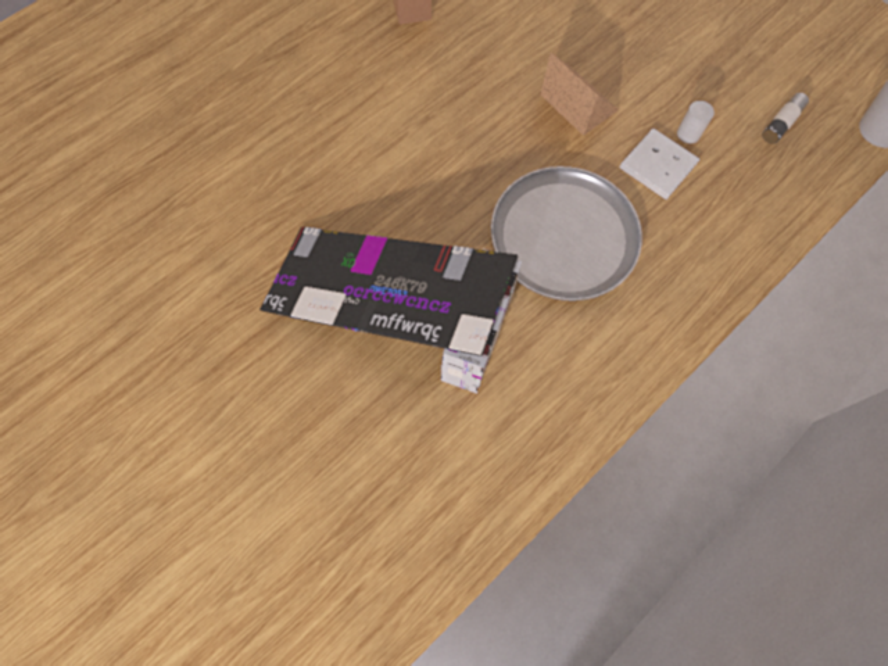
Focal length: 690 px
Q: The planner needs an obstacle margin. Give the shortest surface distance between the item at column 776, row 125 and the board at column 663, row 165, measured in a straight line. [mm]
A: 88 millimeters.
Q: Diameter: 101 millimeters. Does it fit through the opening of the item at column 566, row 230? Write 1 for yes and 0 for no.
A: 1
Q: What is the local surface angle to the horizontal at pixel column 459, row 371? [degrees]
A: 90°.
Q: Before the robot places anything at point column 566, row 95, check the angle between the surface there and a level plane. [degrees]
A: 90°.
